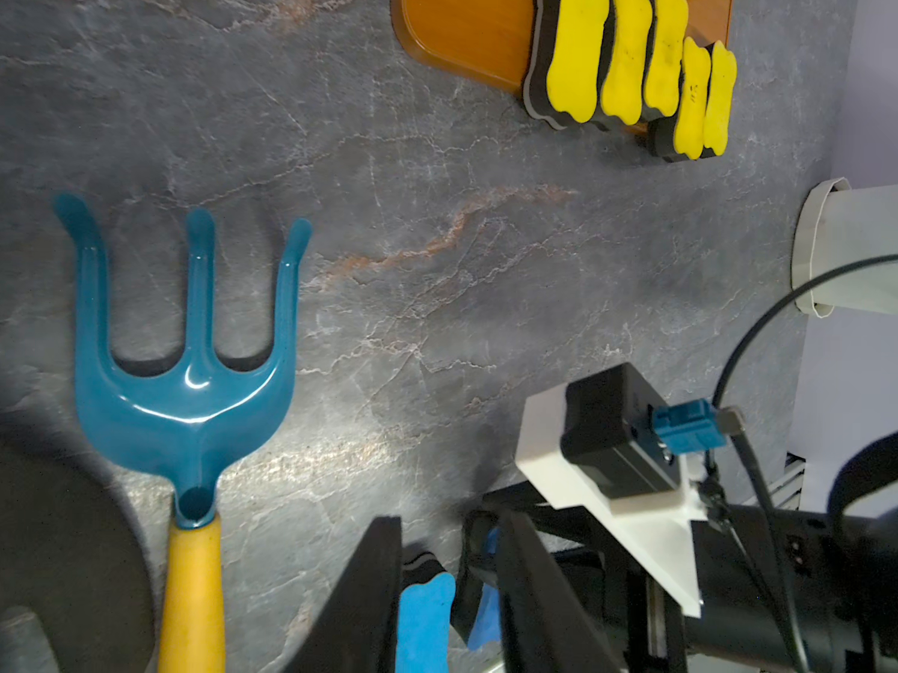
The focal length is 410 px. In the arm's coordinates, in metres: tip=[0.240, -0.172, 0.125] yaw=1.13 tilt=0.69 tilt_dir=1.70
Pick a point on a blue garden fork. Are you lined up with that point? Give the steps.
Blue garden fork: pixel (175, 423)
Spot straight below the gripper: (304, 401)
Gap right in the image ≈ -0.050 m
Gap up in the image ≈ 0.004 m
Image right, in the arm's axes = (cos(yaw), sin(yaw)) = (cos(1.13), sin(1.13)) = (0.427, 0.904)
Image up, in the arm's axes = (-sin(yaw), cos(yaw)) = (-0.904, 0.427)
Move = gap right · image right + gap up · image up = -0.050 · (0.427, 0.904) + 0.004 · (-0.904, 0.427) = (-0.025, -0.043) m
Goal = tip + move = (0.240, -0.172) + (-0.025, -0.043) = (0.215, -0.215) m
Length of the move = √((-0.025)² + (-0.043)²) = 0.050 m
Lined up (within 0.02 m)? 0.050 ≥ 0.02, so no
